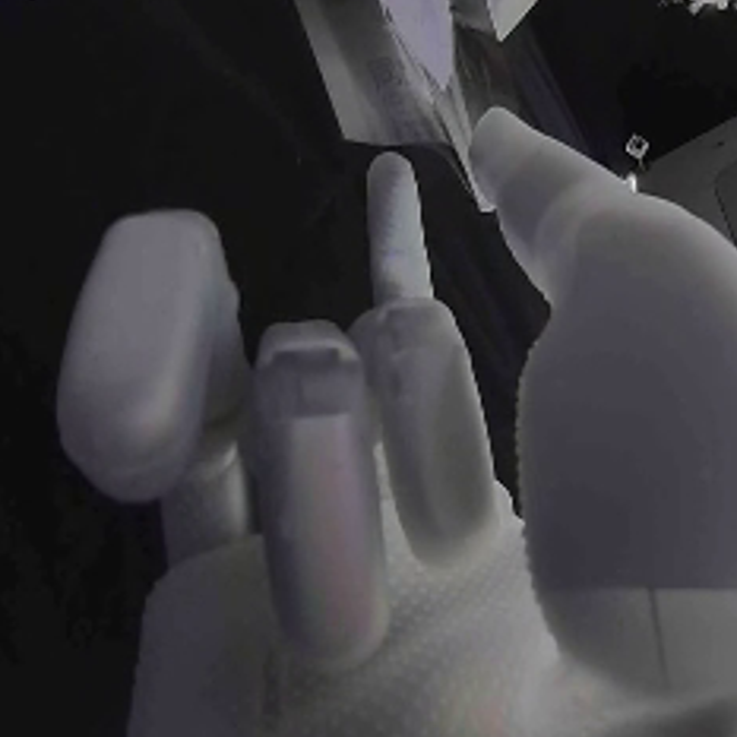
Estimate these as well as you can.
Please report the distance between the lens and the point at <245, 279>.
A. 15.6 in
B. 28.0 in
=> B
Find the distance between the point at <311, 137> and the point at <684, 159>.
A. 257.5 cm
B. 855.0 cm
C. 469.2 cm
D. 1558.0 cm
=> A
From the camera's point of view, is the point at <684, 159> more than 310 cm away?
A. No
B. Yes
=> A
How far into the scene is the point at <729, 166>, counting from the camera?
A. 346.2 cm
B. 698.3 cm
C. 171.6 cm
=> C
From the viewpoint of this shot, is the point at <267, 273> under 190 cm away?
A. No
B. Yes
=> B
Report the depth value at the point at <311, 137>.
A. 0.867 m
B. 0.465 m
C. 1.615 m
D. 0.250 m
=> A
